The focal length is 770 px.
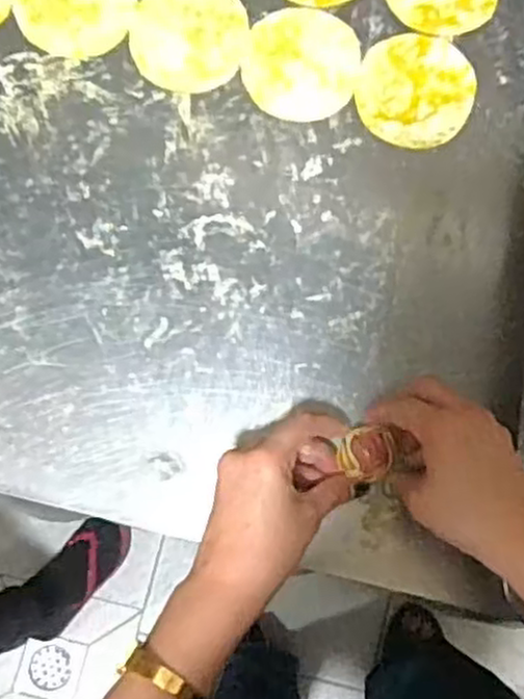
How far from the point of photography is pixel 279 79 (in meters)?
0.575

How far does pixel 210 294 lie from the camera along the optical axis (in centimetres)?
53.7

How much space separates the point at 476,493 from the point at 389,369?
141 millimetres

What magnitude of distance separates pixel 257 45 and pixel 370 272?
0.611 feet

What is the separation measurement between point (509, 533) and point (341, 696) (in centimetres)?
94.1

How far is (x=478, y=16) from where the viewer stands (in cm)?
58.1

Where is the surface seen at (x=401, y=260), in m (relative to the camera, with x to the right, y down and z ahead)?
(0.097, -0.060, 0.541)

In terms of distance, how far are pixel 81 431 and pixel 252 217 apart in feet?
0.615

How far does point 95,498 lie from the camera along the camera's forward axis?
501 millimetres

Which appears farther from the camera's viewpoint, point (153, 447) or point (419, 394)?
point (153, 447)

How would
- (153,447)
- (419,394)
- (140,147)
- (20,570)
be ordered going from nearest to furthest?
(419,394) → (153,447) → (140,147) → (20,570)

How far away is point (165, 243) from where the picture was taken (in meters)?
0.546

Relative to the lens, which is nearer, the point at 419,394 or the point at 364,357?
the point at 419,394

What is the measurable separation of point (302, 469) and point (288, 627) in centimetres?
84.2

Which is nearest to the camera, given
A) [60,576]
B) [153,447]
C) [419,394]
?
[419,394]

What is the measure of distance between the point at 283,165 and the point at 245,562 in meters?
0.286

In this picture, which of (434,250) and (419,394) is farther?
(434,250)

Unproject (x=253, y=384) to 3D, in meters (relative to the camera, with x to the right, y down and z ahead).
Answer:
(-0.006, 0.024, 0.521)

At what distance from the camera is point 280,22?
58.4 cm

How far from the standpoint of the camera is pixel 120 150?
1.851 ft

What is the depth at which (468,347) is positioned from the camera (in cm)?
53.5

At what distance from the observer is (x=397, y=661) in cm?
115.8

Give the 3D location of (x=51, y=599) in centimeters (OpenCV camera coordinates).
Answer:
(-31.5, 37.6, 113.6)
